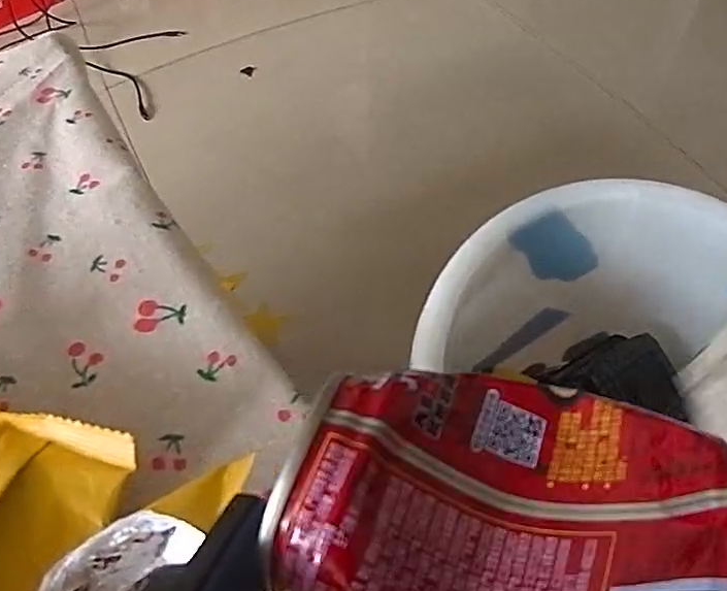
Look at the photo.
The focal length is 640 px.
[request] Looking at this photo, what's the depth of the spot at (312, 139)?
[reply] 710 mm
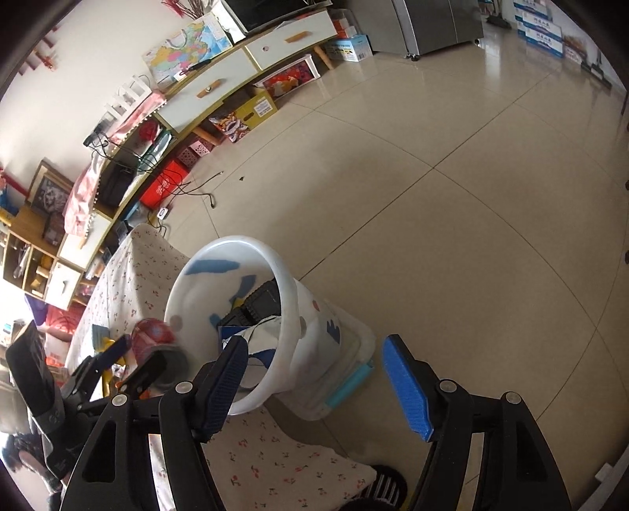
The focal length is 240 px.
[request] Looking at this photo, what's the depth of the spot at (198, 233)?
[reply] 794 mm
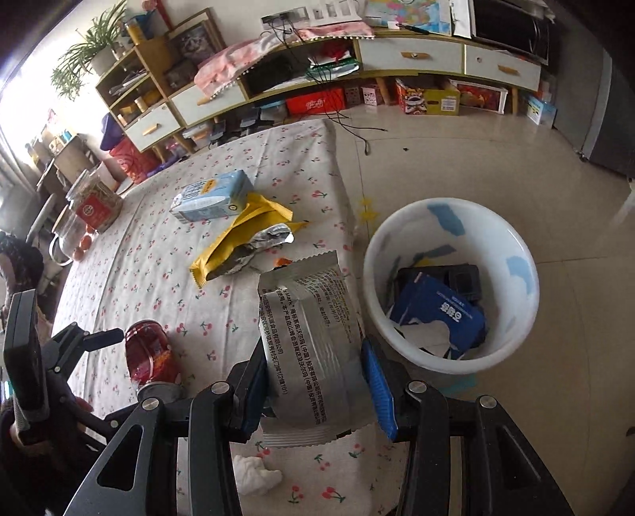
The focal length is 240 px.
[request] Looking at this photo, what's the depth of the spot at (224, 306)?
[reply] 229 mm
